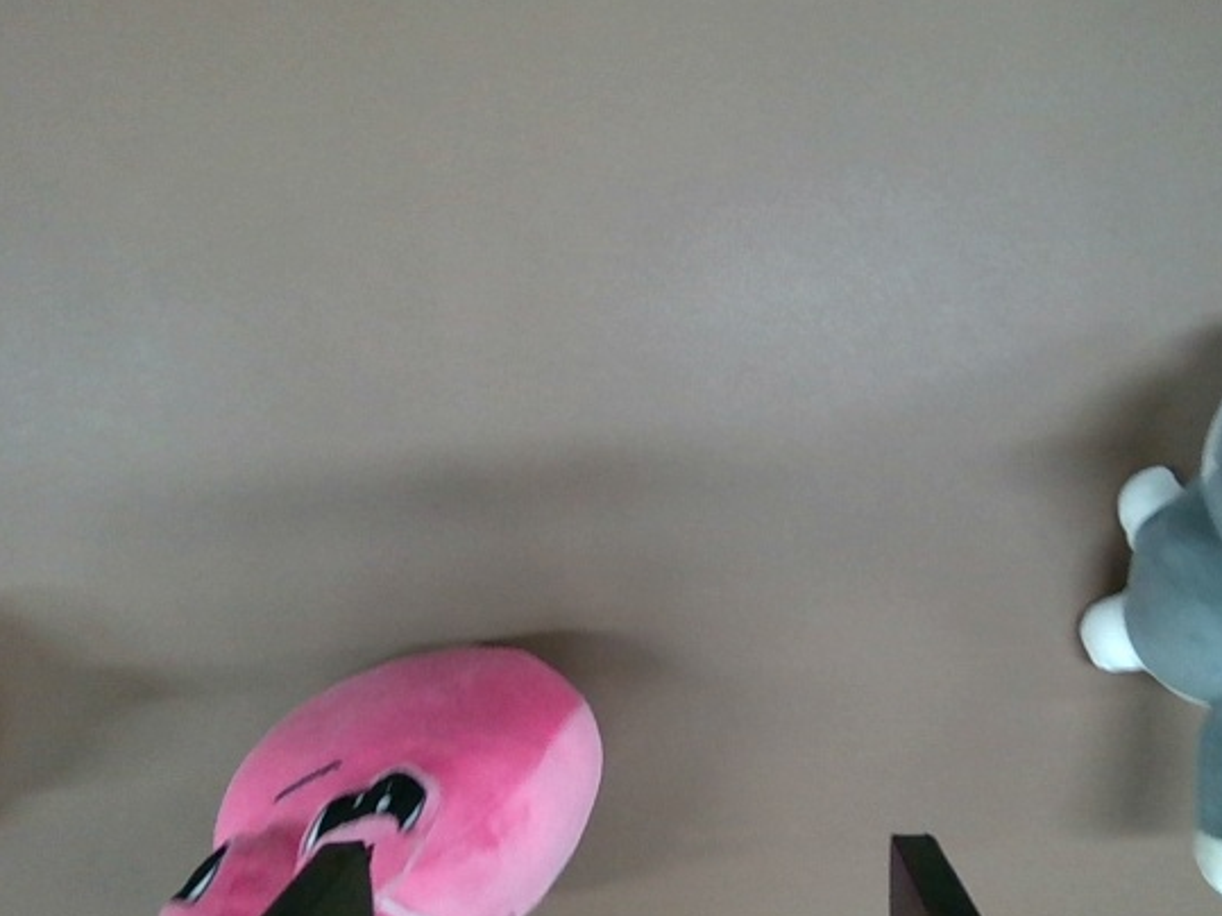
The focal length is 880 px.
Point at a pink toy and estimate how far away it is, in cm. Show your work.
Location: (454, 762)
Opposite edges: (221, 809), (590, 809)
Size in pixels = 590 − 221 = 369 px
Real size ≈ 16.4 cm
Distance = focal length × real size / size in pixels = 880 × 16.4 / 369 = 39.1 cm
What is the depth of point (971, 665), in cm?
49.3
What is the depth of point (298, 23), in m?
0.441
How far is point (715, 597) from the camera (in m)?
0.489
